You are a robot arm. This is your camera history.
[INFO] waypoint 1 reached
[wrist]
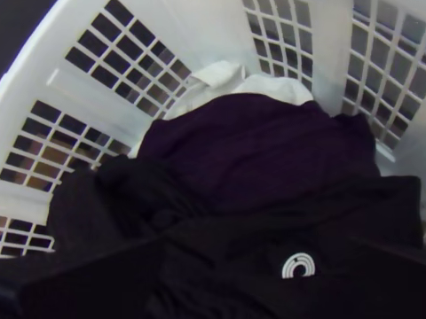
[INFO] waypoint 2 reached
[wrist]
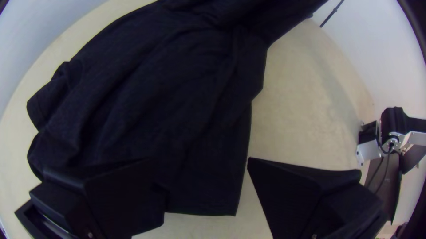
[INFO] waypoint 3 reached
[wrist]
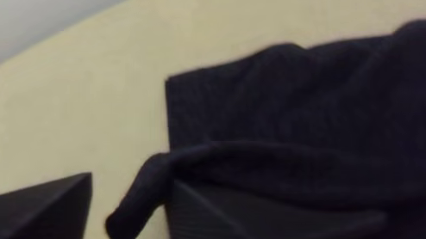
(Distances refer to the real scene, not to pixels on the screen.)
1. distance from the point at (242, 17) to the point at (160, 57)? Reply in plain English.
From the point at (242, 17) to the point at (160, 57) it is 81 mm.
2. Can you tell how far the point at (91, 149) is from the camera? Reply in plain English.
The point at (91, 149) is at a depth of 206 mm.
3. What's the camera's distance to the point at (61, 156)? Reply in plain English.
From the viewpoint of this photo, the point at (61, 156) is 207 mm away.
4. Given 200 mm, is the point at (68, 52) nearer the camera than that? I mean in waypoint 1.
No.
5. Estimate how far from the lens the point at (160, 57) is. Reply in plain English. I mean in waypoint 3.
Relative to the camera, the point at (160, 57) sits at a depth of 245 mm.
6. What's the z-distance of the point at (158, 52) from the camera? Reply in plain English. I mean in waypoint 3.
Seen from the camera, the point at (158, 52) lies at a depth of 249 mm.
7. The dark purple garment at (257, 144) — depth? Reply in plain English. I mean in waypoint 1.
Relative to the camera, the dark purple garment at (257, 144) sits at a depth of 238 mm.
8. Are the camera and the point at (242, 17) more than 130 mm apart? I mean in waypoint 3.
Yes.
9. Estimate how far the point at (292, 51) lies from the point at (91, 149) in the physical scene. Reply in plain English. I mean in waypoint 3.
The real-world distance between the point at (91, 149) and the point at (292, 51) is approximately 161 mm.
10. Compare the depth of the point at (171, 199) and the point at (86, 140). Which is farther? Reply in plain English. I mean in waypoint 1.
Of the pair the point at (171, 199) and the point at (86, 140), the one farther out is the point at (86, 140).
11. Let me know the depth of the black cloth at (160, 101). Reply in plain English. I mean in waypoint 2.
The black cloth at (160, 101) has a depth from the camera of 155 mm.
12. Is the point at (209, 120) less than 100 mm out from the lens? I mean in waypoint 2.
No.
